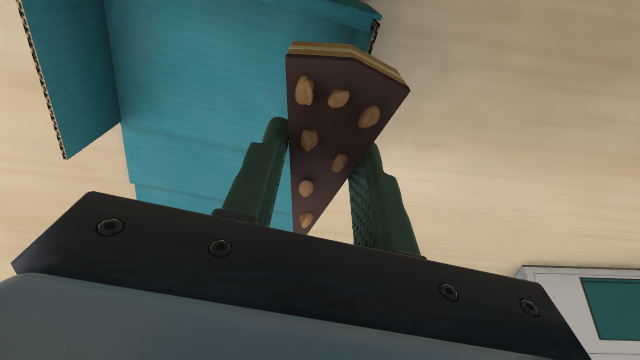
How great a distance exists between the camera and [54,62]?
0.592 feet

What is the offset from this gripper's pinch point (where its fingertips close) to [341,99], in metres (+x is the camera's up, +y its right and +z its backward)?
(0.013, 0.008, 0.041)

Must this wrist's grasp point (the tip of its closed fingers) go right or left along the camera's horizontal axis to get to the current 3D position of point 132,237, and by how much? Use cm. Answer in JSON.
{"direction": "left", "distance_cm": 3.6}

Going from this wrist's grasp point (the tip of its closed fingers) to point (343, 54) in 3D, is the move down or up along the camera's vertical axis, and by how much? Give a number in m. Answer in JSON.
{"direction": "up", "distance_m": 0.030}

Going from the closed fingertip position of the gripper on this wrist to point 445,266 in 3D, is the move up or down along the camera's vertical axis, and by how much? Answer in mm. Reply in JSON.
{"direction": "down", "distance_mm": 39}

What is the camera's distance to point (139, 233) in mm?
56

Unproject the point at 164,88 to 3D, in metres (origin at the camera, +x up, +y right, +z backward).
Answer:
(0.077, -0.131, -0.245)

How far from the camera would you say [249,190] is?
3.66 inches

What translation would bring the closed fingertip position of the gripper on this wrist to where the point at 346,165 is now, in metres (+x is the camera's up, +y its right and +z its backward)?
(-0.011, 0.011, 0.019)

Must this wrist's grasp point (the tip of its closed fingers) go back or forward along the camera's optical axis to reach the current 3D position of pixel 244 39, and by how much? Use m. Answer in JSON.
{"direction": "forward", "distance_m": 0.071}

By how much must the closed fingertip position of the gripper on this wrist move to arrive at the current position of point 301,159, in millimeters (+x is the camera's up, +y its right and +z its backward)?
(-9, -9, 20)

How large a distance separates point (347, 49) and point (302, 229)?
91mm

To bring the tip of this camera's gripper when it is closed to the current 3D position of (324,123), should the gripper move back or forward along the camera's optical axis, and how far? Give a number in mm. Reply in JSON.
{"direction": "back", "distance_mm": 31}

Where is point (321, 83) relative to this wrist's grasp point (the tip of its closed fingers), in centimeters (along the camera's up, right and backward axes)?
(1.9, 0.0, 4.0)

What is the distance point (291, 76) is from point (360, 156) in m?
0.045

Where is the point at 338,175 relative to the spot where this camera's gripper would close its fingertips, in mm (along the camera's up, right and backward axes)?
(-16, 8, 16)

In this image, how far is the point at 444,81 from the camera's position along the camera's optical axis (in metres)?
0.242

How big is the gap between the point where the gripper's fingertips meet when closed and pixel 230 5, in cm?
13.8

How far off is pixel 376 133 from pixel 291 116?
36mm

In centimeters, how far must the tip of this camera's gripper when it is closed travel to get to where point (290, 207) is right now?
17.9
